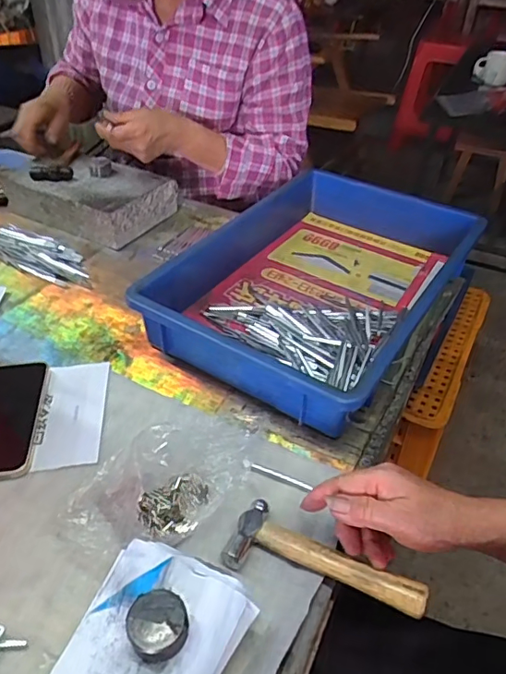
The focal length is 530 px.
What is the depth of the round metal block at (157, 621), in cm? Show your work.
Endpoints: (157, 588), (157, 663)
Real span ≈ 5.0 cm
Span in the image = 663 − 588 = 75 px
Distance from the camera = focal length × real span ÷ span in the image = 530 × 5.0 ÷ 75 = 35.3 cm
